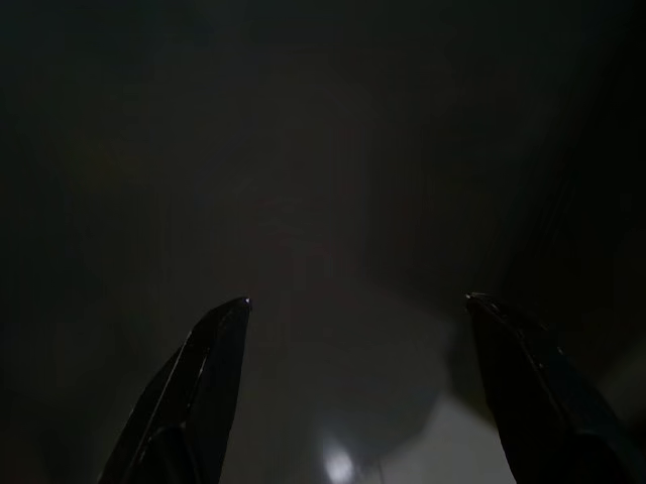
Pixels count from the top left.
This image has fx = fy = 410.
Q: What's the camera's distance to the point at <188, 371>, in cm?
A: 8.0 centimetres
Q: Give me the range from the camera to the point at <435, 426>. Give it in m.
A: 0.849 metres
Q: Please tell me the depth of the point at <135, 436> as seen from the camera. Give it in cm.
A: 6.8 centimetres
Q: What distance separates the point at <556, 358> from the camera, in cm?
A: 8.0 centimetres
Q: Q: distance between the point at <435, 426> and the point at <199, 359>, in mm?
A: 889 millimetres
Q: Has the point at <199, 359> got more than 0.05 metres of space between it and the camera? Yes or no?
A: yes
